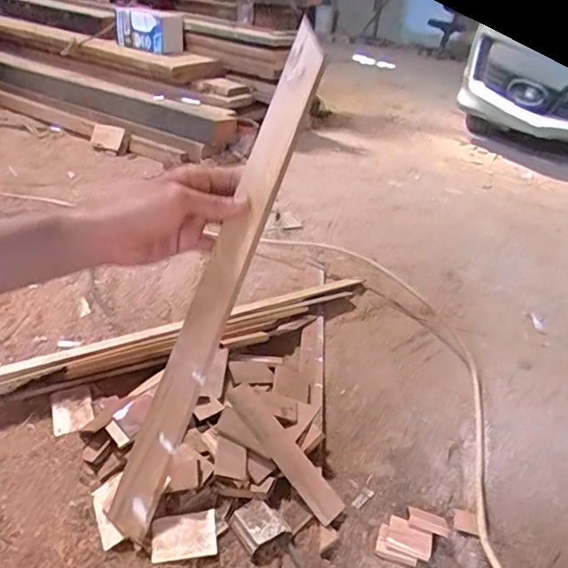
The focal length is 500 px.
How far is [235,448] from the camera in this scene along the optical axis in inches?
23.66

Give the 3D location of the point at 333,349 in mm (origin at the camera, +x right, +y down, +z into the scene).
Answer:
(82, 108, 835)

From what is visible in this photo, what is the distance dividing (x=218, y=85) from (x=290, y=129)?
1.539 m

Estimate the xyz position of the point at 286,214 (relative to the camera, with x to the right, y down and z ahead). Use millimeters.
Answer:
(7, -175, 1272)

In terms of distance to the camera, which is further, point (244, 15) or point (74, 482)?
point (244, 15)

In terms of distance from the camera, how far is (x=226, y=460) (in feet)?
1.940

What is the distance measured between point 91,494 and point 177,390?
26.1 cm

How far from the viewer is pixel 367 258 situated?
1.003 m

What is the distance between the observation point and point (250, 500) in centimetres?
58.6

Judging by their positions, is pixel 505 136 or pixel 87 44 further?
pixel 505 136

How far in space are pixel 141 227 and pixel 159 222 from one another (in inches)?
0.57

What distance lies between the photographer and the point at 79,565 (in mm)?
518

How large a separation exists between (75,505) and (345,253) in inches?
25.65

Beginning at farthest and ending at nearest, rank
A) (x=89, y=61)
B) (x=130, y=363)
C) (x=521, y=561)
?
(x=89, y=61)
(x=130, y=363)
(x=521, y=561)

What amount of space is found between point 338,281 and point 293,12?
143.3 centimetres

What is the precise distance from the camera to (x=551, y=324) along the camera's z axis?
94.0 centimetres

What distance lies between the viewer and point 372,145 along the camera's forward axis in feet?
6.437

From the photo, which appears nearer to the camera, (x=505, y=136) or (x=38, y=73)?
(x=38, y=73)

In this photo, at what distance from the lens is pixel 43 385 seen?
28.09 inches

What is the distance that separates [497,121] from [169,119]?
1.390 m

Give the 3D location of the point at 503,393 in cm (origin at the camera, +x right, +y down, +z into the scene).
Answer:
(32.9, 16.4, 75.7)

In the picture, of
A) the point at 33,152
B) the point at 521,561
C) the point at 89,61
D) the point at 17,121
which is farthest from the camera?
the point at 89,61

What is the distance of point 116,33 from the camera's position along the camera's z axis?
1964mm
